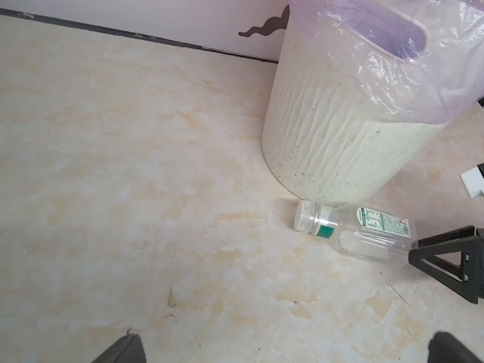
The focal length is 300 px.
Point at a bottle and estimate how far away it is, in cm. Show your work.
Position in the image: (367, 233)
Opposite edges: (295, 215), (411, 244)
Apparent size = √((411 − 295)² + (244 − 215)²) = 120 px
Real size ≈ 15.9 cm
Depth = focal length × real size ÷ apparent size = 300 × 15.9 ÷ 120 = 39.8 cm
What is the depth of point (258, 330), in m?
0.337
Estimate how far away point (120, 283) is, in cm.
32.2
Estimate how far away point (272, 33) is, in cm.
65.4
